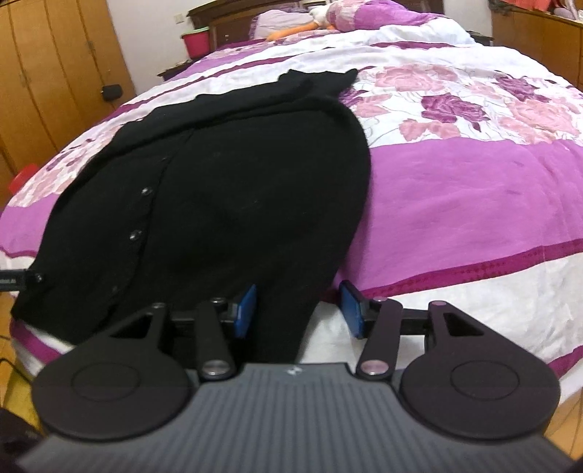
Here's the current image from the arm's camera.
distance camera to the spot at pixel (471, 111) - 25 centimetres
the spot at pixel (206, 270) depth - 19 centimetres
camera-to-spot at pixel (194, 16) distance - 170 centimetres
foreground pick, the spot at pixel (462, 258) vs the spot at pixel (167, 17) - the spot at pixel (462, 258)
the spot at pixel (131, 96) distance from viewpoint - 220 centimetres
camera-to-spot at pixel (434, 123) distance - 23 centimetres
